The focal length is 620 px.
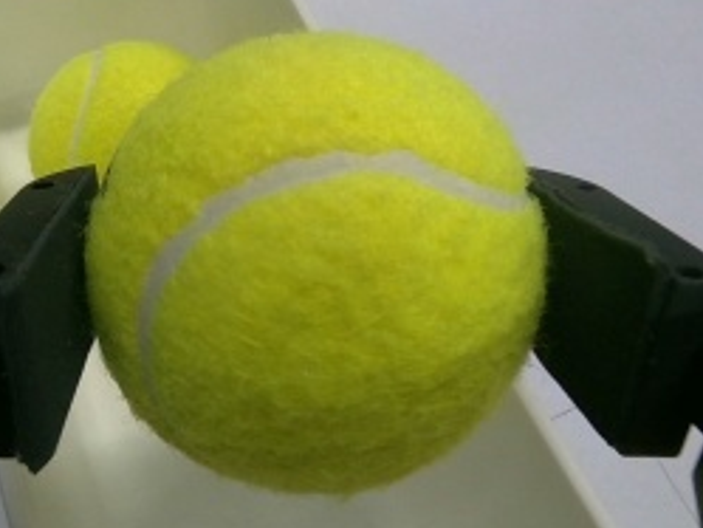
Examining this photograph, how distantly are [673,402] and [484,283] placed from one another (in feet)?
0.096

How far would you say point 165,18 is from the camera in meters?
0.214

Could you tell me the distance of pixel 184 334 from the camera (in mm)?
78

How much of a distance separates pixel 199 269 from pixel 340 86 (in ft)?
0.100

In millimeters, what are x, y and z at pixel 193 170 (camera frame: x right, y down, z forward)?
(-21, -12, 78)

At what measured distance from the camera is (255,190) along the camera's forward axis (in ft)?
0.249

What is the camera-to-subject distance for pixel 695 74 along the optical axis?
0.313m

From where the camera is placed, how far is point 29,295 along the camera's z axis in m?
0.072

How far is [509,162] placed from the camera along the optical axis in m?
0.092

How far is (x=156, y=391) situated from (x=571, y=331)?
62 millimetres

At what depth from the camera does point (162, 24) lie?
0.709ft

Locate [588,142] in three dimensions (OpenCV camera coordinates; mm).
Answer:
(101, -53, 282)

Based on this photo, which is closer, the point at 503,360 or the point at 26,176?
the point at 503,360

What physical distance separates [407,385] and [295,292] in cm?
1.9

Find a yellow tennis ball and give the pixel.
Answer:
(317,264)

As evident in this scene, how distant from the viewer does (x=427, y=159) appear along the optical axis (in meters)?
0.082

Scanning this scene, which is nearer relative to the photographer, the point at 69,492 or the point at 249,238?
the point at 249,238

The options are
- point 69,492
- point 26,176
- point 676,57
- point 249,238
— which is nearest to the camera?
point 249,238
